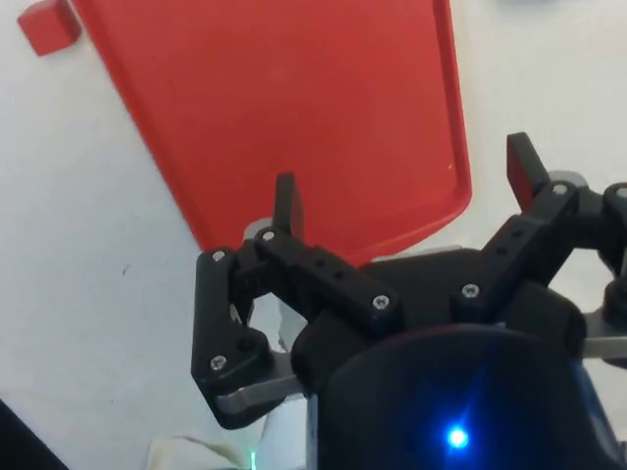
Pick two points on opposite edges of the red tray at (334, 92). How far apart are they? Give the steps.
Real size ≈ 26.7 cm
Opposite edges: (141, 131), (463, 131)
Size in pixels = 463 - 141 = 322 px
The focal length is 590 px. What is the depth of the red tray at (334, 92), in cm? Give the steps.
Distance from the camera = focal length * real size / size in pixels = 590 * 26.7 / 322 = 48.9 cm
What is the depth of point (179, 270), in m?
0.598
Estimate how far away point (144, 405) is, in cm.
73.6
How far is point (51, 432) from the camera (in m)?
0.761
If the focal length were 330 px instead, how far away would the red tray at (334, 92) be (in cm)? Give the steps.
Distance from the camera = focal length * real size / size in pixels = 330 * 26.7 / 322 = 27.4 cm
